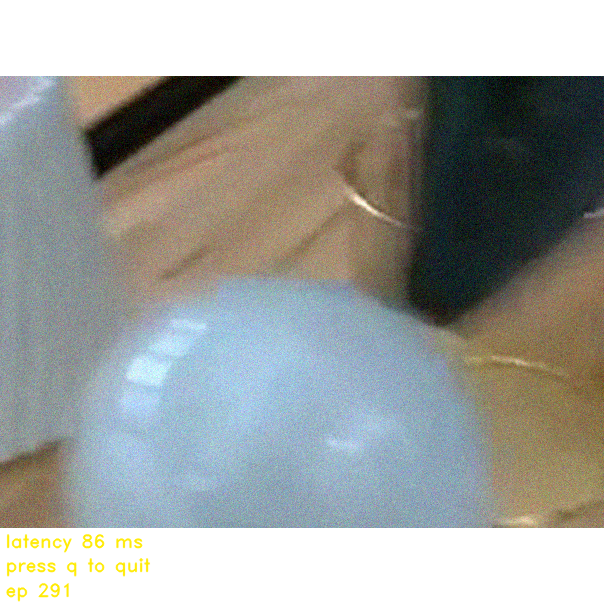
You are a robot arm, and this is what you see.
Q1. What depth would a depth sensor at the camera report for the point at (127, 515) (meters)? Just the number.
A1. 0.123

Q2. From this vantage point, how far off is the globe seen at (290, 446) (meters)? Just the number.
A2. 0.120

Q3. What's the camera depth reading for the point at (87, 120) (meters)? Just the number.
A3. 0.595

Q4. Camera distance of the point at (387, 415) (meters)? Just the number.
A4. 0.123

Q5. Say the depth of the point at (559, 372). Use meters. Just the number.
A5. 0.269

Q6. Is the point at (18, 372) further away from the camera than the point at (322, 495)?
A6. Yes

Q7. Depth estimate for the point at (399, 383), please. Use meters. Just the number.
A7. 0.125

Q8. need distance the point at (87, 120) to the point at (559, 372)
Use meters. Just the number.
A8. 0.408

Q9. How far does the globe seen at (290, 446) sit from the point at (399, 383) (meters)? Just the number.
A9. 0.017

